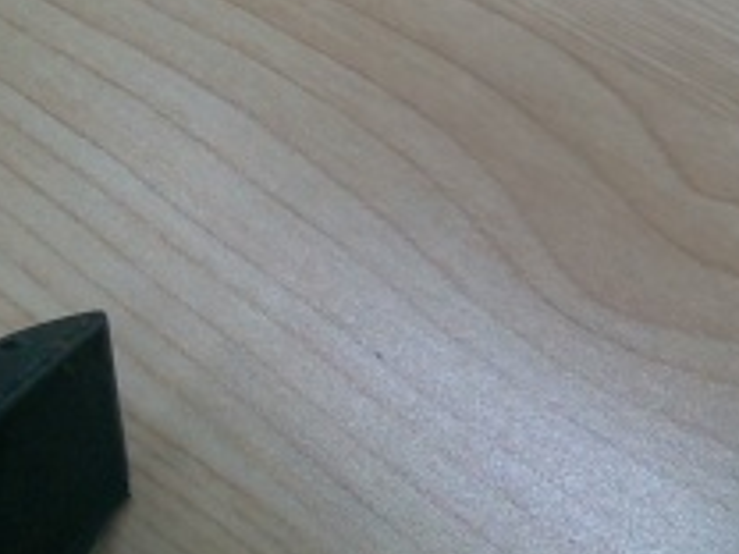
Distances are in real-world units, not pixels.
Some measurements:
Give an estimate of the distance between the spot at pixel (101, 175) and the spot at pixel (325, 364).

4.7 centimetres

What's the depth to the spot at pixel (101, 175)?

12.0 centimetres

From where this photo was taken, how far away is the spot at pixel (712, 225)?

10.9 centimetres

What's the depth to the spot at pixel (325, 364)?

10.3 centimetres

